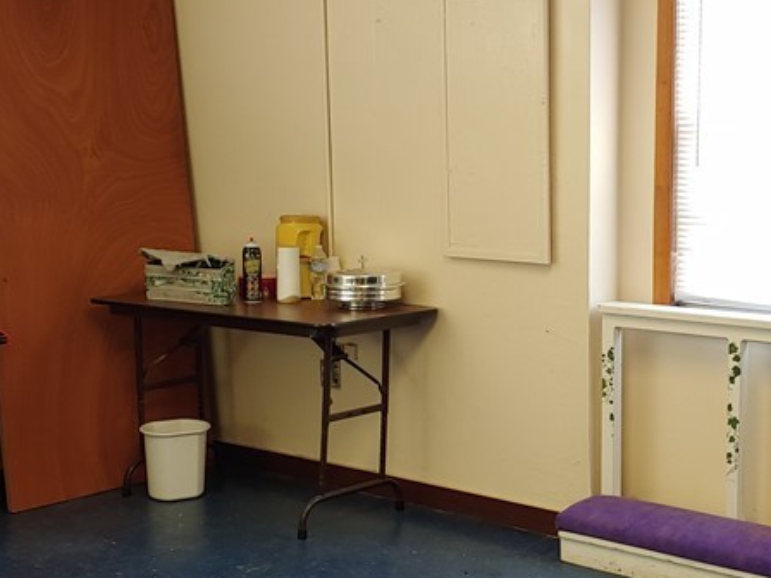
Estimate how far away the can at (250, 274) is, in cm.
478.4
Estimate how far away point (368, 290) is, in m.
4.569
